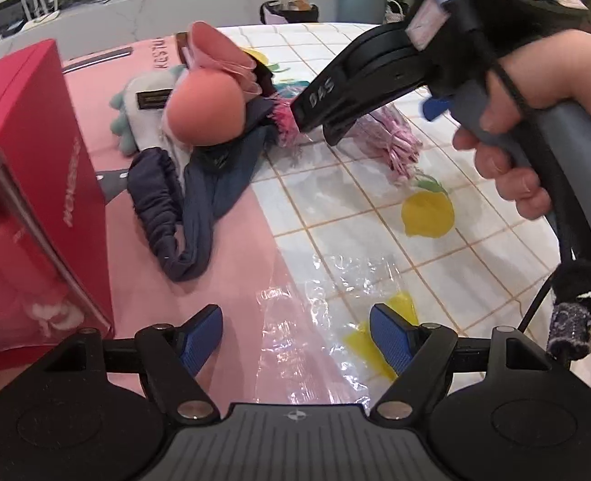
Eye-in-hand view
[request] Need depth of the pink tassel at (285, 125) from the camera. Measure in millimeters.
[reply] 235 millimetres from the camera.
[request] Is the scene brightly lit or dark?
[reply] brightly lit
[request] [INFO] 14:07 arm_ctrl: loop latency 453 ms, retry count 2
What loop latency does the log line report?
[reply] 453 ms
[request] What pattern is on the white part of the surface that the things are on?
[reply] tile-like grid with lemons
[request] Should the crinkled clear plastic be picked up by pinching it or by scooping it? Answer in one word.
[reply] pinching
